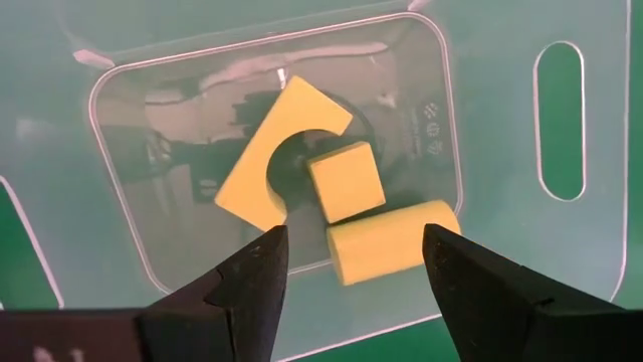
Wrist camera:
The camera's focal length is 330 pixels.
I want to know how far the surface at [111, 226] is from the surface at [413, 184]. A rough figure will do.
About 0.16 m.
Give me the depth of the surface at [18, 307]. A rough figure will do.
About 0.16 m.
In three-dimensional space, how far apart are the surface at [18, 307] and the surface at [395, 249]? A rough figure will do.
About 0.18 m.
